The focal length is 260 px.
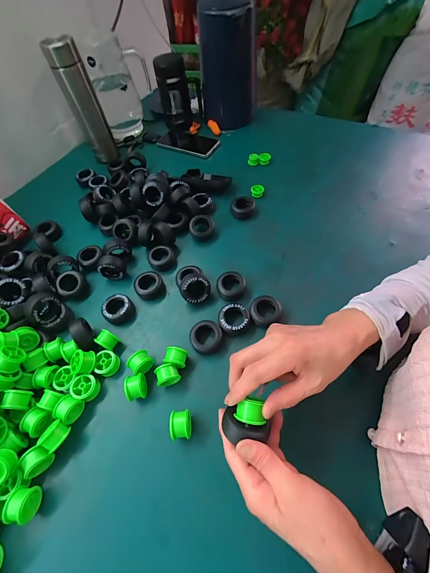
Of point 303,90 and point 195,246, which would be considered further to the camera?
point 303,90

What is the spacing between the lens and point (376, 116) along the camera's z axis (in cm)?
129.7

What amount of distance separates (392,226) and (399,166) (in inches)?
7.47

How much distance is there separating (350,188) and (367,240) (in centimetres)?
15.2

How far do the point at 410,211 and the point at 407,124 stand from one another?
106.3 centimetres

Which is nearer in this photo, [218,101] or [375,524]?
[375,524]

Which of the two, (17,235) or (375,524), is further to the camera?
(17,235)

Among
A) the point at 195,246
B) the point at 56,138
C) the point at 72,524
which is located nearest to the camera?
the point at 72,524

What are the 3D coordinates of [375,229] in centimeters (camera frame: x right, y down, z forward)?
(30.6, -11.0, 48.8)

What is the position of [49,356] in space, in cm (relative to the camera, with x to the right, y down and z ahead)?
(-24.8, 10.5, 38.3)

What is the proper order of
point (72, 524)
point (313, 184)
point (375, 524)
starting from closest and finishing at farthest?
point (375, 524) → point (72, 524) → point (313, 184)

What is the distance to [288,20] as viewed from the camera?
0.978 meters

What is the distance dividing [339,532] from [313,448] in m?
0.128

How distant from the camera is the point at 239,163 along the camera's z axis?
62.7 cm

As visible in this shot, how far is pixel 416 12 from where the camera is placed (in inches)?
43.92

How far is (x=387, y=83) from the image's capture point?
1.199 meters

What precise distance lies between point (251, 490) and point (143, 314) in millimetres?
293

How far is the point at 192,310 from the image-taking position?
17.10 inches

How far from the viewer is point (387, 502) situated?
0.892 ft

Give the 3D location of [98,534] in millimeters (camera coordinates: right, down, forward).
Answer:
(-134, 285, 294)

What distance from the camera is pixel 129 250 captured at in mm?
480

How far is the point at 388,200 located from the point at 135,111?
2.257 ft

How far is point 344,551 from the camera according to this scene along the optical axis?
7.32 inches
